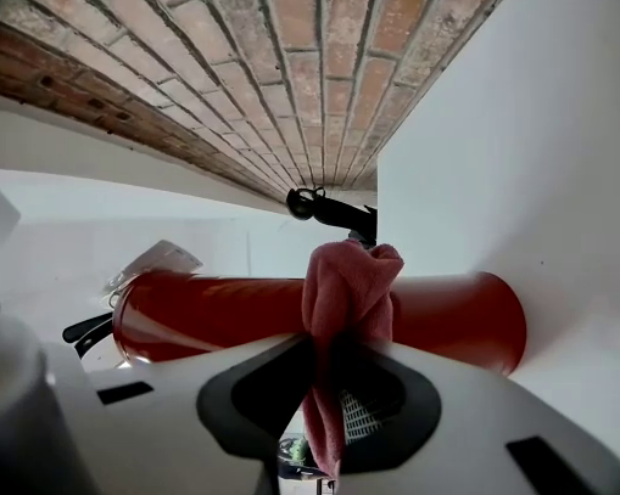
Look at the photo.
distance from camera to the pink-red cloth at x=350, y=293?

About 0.101 m.

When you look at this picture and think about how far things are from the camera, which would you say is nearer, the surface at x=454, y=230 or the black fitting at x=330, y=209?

The surface at x=454, y=230 is nearer.

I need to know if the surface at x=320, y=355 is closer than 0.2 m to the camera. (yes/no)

Yes.

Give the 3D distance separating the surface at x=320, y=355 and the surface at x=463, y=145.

My estimate is 0.287 m.

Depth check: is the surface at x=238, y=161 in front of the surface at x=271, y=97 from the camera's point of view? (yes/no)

No.

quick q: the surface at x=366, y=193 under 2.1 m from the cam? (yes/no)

Yes.

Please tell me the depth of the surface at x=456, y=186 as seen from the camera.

0.204 m or so.

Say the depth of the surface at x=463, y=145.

I'd say 0.176 m.

